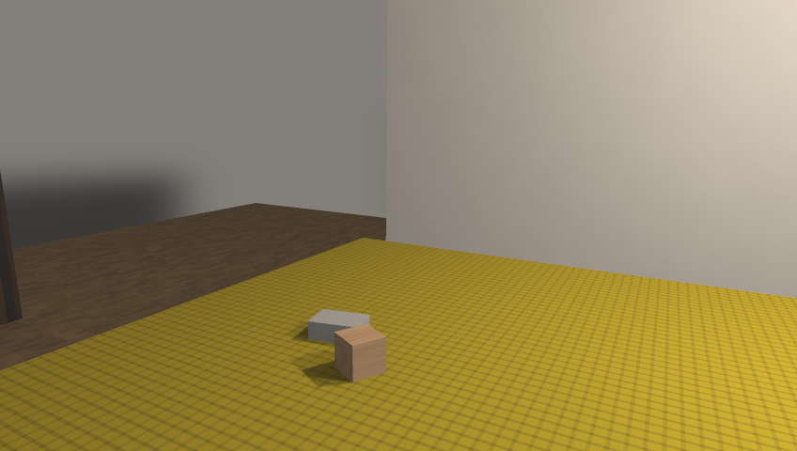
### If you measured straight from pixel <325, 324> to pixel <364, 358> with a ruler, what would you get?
approx. 3.4 inches

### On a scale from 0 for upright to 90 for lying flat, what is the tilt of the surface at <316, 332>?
approx. 0°

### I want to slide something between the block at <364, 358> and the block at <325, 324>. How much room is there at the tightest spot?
approx. 1.0 inches

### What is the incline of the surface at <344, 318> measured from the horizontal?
approx. 0°

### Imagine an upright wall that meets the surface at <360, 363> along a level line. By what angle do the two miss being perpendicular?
approx. 90°

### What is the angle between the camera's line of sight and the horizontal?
approx. 12°

